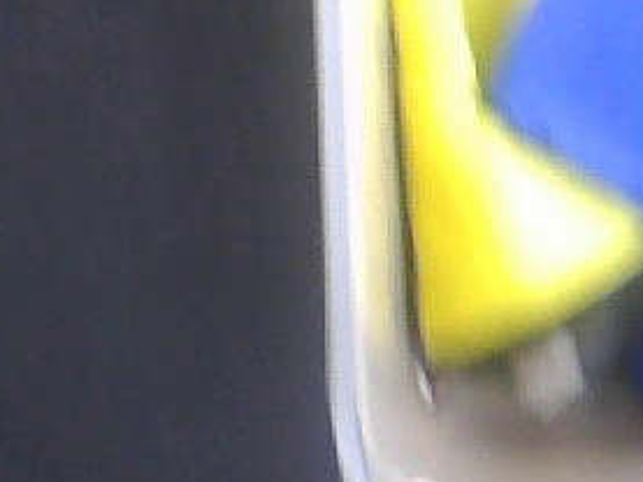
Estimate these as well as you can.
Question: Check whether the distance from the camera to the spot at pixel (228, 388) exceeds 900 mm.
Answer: Nope.

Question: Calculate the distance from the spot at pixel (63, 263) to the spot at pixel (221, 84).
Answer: Around 93 mm.

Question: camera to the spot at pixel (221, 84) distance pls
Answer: 452 mm from the camera.

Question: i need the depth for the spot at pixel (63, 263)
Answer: It's roughly 455 mm from the lens.

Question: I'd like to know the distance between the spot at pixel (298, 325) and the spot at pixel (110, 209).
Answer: Around 87 mm.

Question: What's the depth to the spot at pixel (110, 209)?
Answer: Depth: 454 mm.

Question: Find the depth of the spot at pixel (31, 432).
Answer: The camera is 454 mm from the spot at pixel (31, 432).

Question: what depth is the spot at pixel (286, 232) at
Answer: The spot at pixel (286, 232) sits about 449 mm away.

